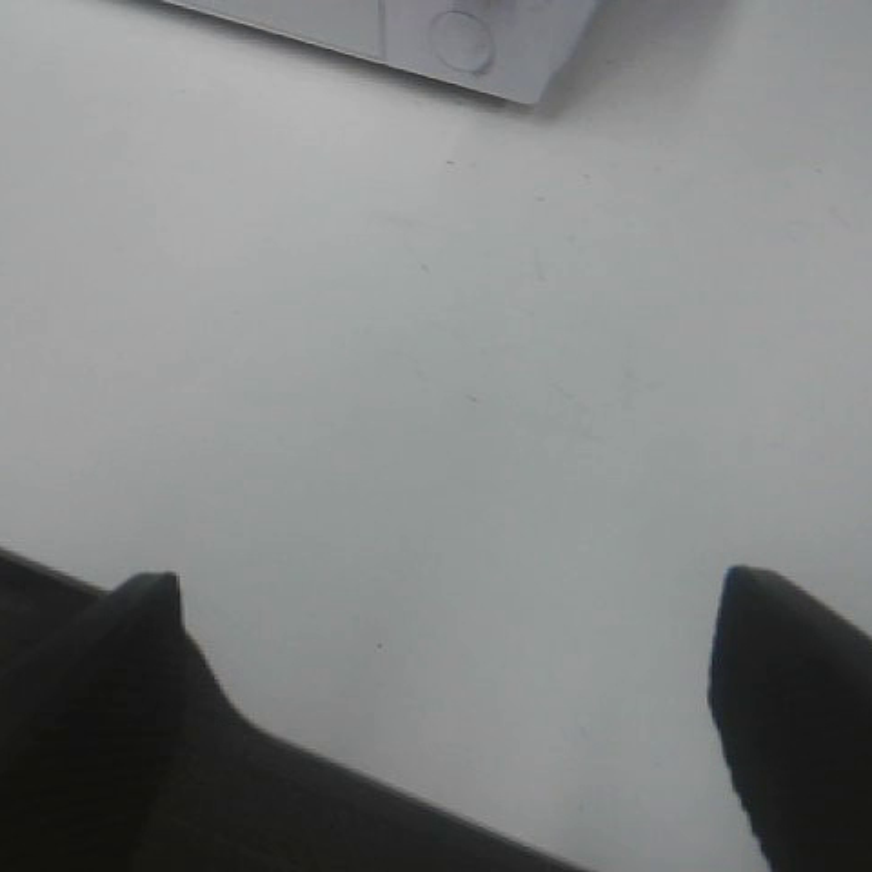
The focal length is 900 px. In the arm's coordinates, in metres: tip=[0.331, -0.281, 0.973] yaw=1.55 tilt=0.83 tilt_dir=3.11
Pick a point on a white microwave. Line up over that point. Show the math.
White microwave: pixel (493, 46)
Going straight down, the gripper lands at: (423, 774)
Error right in the picture ≈ 0.034 m
Error up in the picture ≈ 0.349 m
Picture right, in the arm's axes = (cos(yaw), sin(yaw)) = (cos(1.55), sin(1.55)) = (0.021, 1.000)
Picture up, in the arm's axes = (-sin(yaw), cos(yaw)) = (-1.000, 0.021)
Move = error right × picture right + error up × picture up = 0.034 × (0.021, 1.000) + 0.349 × (-1.000, 0.021) = (-0.348, 0.041) m
New position = tip + move = (0.331, -0.281) + (-0.348, 0.041) = (-0.017, -0.240) m
Length of the move = √((-0.348)² + 0.041²) = 0.350 m
Already lined up (within 0.02 m)? 0.350 ≥ 0.02, so no
